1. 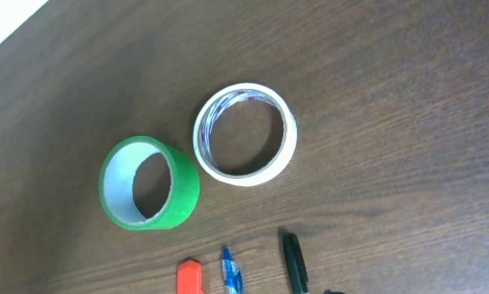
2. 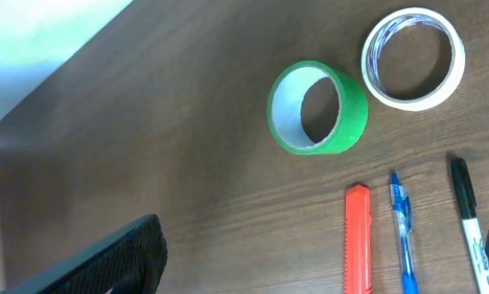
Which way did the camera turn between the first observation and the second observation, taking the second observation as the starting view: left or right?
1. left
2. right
2. right
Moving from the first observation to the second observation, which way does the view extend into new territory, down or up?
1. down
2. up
1. down
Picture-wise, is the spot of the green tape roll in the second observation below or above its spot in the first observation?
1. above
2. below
1. above
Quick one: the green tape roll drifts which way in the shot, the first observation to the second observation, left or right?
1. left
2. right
2. right
